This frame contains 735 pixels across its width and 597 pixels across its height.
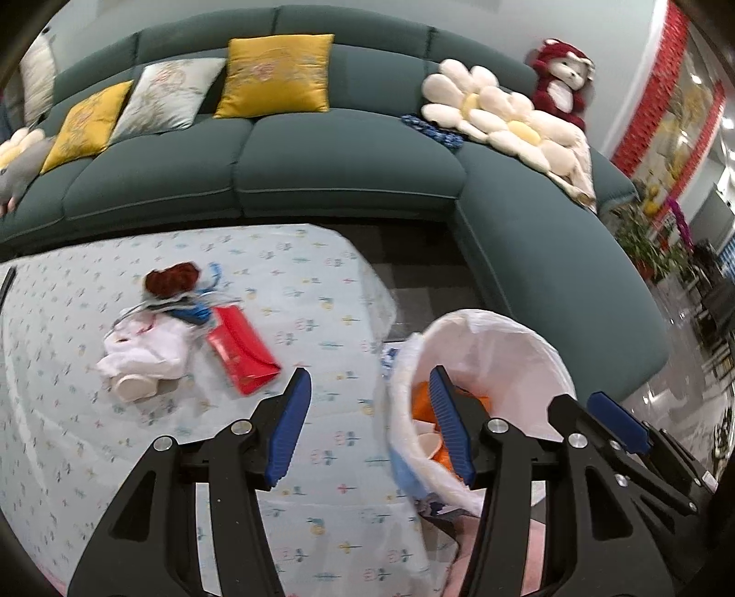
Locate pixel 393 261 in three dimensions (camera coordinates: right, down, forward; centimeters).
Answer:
(9.5, -13.7, 104.5)

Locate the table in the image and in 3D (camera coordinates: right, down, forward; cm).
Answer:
[299,285], at (-8.8, -1.6, 35.3)

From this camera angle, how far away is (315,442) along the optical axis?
0.243 meters

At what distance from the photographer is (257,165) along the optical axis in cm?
66.0

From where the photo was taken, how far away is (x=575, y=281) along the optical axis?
543 mm

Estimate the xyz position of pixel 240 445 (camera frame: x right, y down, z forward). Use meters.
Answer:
(-0.038, 0.044, 0.070)

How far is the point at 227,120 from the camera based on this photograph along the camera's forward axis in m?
0.772

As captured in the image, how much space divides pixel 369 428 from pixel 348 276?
0.654 feet

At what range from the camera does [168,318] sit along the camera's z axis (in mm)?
256

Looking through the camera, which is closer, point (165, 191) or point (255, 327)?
point (255, 327)

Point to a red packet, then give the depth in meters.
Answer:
(241,351), 0.248 meters

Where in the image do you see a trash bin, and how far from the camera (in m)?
(505, 335), 0.348 m

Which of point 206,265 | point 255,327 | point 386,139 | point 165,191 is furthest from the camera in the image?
point 386,139

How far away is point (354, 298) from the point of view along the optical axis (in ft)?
1.167

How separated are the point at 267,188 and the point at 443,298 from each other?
686 mm

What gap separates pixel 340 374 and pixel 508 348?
0.238 m

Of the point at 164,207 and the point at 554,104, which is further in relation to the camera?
the point at 554,104

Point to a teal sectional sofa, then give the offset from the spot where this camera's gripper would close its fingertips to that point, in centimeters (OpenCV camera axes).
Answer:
(348, 160), offset (-5.4, -41.4, 58.7)

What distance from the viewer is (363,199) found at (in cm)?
78.4

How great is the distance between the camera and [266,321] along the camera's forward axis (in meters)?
0.313

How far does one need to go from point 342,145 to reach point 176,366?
0.726 metres
